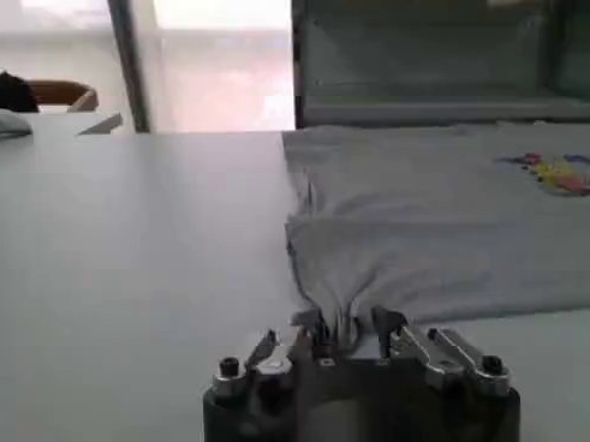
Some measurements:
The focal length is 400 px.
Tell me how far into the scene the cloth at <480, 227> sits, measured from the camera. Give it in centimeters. I'd say 32.0 centimeters.
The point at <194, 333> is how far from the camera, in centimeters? The depth is 23.0 centimeters.
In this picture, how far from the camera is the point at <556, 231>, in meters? I'd say 0.311 meters.
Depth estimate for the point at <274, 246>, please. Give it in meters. I'd say 0.316 meters.
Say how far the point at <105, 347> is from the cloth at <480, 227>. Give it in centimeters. About 28.3 centimeters.
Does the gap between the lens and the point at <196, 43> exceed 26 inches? yes
